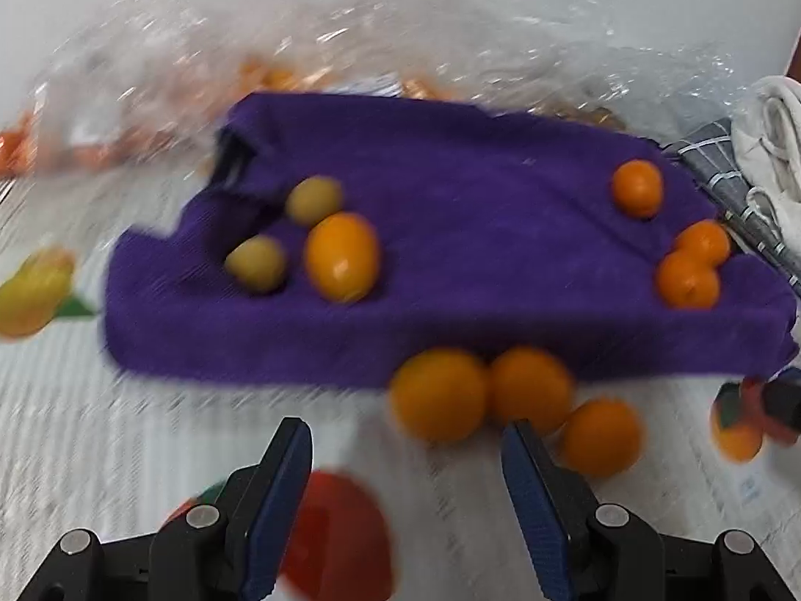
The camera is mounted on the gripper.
Q1. In the real world, how wide is the round orange citrus fruit at (440, 389)? Measure in millimeters.
A1. 34 millimetres

Q2. farther from camera: the oval fruit at (342, 253) or the round orange citrus fruit at (440, 389)?
A2. The oval fruit

Q3. For the towel at (774, 167) and the purple cloth, whose distance to the camera is larger?
A3. The towel

